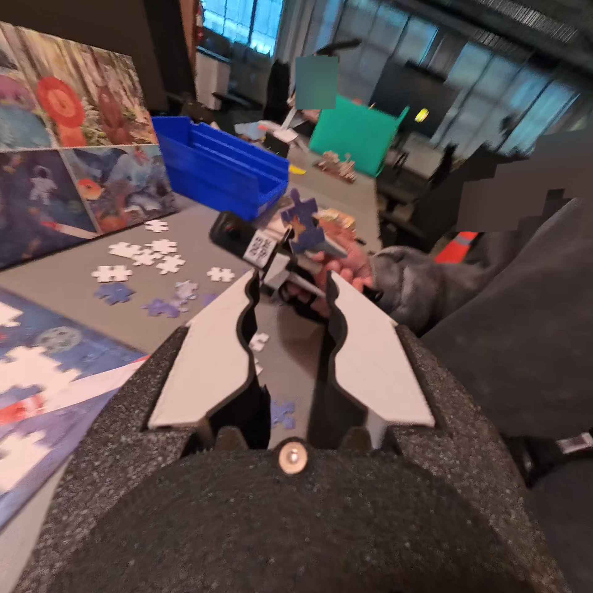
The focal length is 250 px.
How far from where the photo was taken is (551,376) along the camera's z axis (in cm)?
15.2

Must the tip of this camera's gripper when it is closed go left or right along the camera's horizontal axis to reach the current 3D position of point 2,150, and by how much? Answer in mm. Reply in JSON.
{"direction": "left", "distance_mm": 312}

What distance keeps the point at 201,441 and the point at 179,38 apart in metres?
2.05

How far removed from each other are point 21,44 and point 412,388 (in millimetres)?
481

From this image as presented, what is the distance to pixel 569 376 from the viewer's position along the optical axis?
0.14 meters

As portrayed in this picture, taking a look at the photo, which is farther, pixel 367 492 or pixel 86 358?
pixel 86 358

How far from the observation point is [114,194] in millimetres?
373

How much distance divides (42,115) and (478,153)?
57.87 inches

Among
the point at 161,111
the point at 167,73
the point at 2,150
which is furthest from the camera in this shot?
the point at 167,73

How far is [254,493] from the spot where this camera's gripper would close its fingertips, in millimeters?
118

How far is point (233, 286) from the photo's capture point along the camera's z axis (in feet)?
0.38

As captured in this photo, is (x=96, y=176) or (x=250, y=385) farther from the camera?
(x=96, y=176)

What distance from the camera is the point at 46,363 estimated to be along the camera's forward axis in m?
0.23

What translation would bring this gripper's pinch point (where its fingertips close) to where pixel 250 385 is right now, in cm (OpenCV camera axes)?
(-1.3, 4.0, -8.2)

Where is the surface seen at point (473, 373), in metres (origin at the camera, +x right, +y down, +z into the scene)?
(0.143, 0.063, 0.201)

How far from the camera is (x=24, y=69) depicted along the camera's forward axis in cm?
27.1

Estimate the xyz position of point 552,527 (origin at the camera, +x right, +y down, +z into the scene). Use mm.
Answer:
(147, 133, 143)

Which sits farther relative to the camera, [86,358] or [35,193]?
[35,193]

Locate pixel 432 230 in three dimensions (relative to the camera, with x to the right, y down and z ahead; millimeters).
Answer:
(582, -283, 1067)

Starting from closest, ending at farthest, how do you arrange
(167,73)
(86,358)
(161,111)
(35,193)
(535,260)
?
1. (535,260)
2. (86,358)
3. (35,193)
4. (161,111)
5. (167,73)

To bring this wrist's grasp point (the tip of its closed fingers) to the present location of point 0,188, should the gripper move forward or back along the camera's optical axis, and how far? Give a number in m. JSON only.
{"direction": "forward", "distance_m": 0.115}

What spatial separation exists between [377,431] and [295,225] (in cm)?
13.1

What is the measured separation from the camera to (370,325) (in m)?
0.09

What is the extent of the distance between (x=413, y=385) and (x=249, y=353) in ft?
0.17

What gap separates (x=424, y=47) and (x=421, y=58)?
0.505 ft

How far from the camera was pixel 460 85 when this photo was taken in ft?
15.99

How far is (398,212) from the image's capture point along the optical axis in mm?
3172
